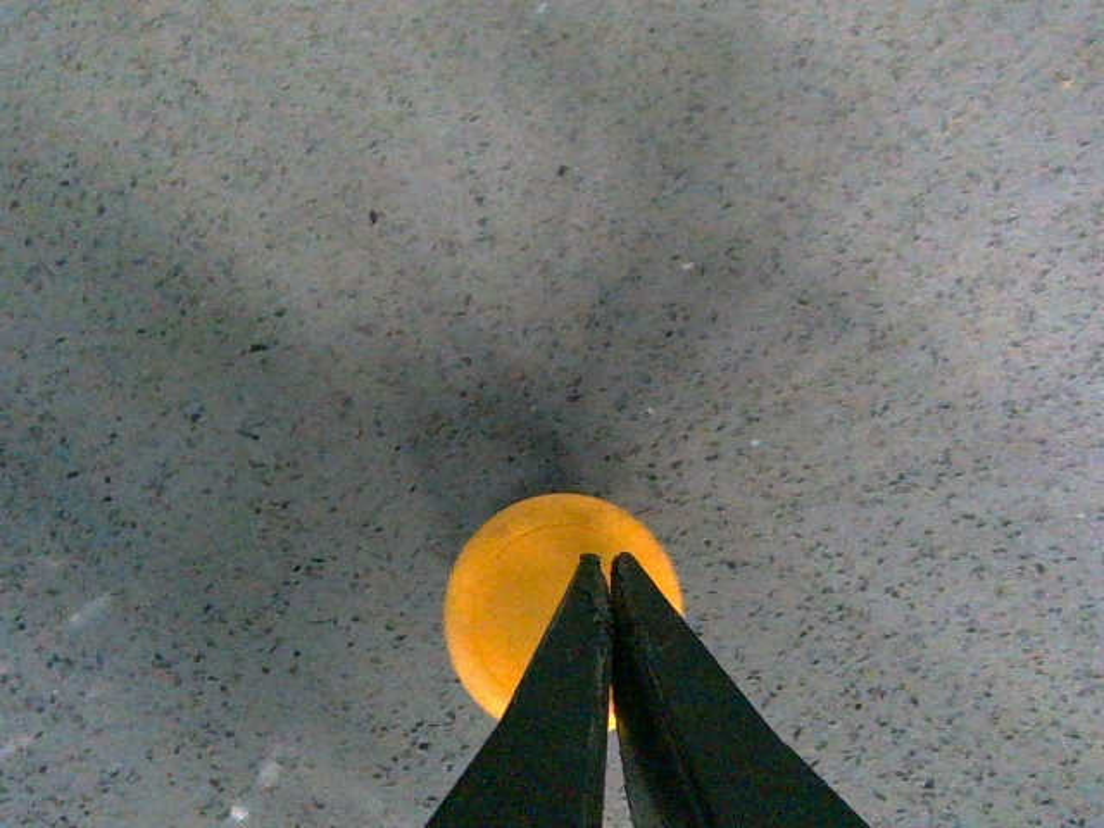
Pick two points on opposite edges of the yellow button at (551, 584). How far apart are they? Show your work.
True span ≈ 3.6 cm
Endpoints: (446, 645), (647, 530)
Span in pixels = √((647 - 446)² + (645 - 530)²) = 232 px
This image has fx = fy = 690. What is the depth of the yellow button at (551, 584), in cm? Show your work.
Distance from the camera = focal length · true span / span in pixels = 690 · 3.6 / 232 = 10.7 cm
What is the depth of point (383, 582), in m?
0.171
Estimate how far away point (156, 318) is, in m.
0.180
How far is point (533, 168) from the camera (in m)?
0.193
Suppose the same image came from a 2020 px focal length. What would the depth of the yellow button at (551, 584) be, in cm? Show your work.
Distance from the camera = focal length · true span / span in pixels = 2020 · 3.6 / 232 = 31.3 cm
